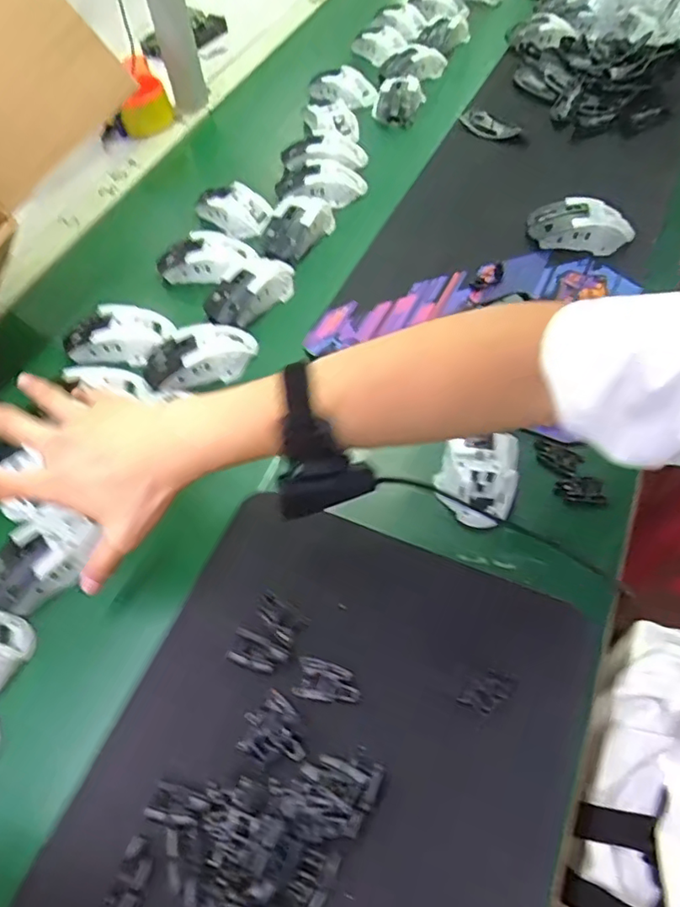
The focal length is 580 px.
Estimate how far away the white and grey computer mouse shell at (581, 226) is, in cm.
65.7
